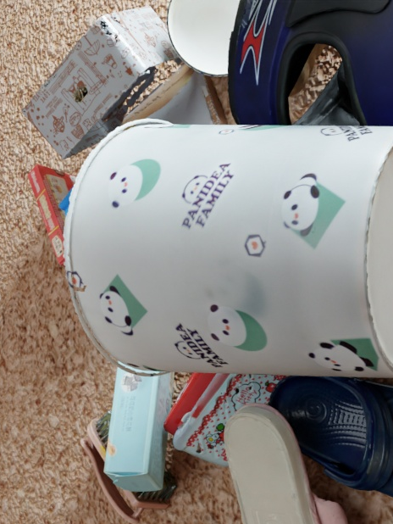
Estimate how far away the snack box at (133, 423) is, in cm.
88.3
